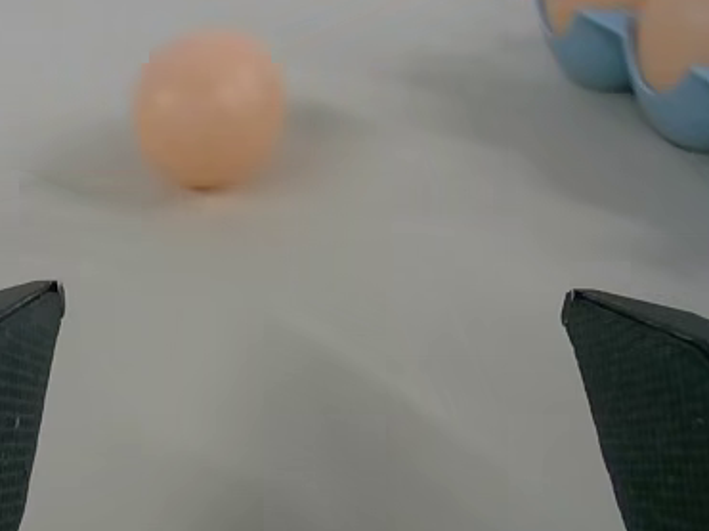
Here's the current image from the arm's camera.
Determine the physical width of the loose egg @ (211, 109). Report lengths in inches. ~1.6 inches
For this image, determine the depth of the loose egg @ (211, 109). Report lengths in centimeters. ~19.2 centimeters
